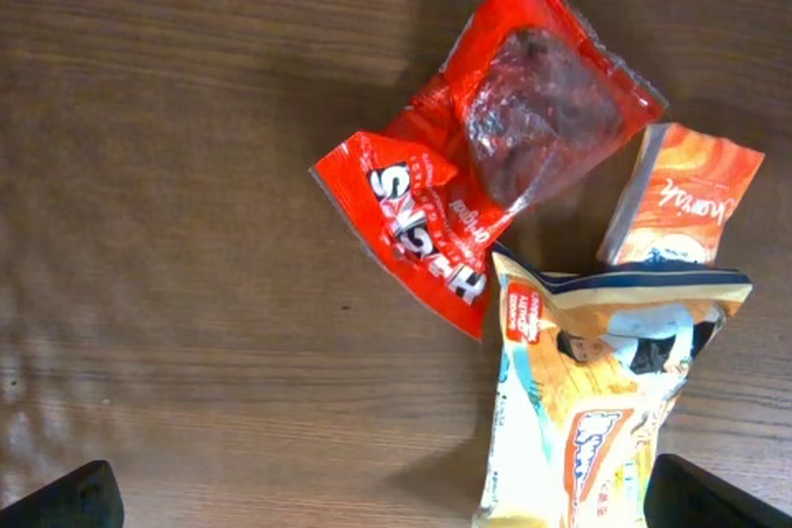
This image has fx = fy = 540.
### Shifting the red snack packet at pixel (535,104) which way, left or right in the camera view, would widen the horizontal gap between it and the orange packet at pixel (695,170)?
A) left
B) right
A)

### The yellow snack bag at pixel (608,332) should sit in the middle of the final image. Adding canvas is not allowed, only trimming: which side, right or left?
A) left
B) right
A)

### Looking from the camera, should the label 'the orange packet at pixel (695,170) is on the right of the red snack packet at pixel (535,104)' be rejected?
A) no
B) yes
A)

